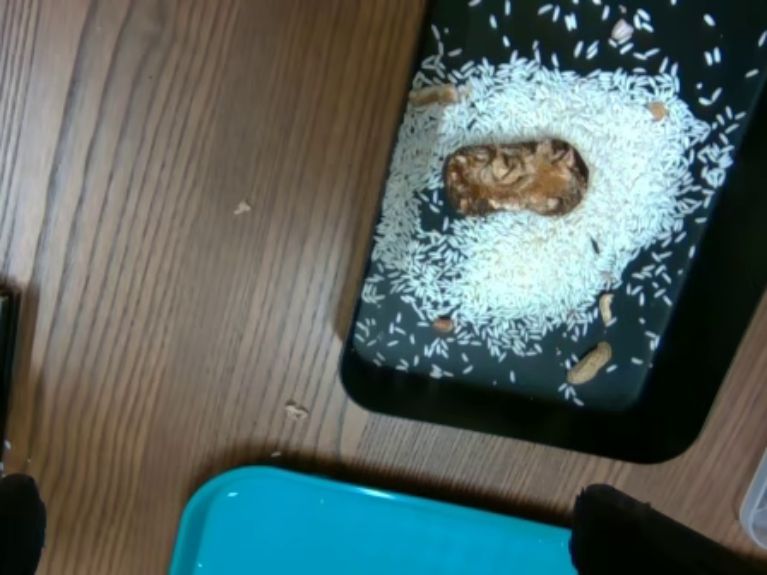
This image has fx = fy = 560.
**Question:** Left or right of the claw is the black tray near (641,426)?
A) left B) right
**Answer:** B

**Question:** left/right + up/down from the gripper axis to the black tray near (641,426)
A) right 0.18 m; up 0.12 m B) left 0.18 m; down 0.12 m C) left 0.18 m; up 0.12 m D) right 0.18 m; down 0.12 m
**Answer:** D

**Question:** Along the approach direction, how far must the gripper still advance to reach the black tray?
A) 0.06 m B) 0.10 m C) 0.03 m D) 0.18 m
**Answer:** D

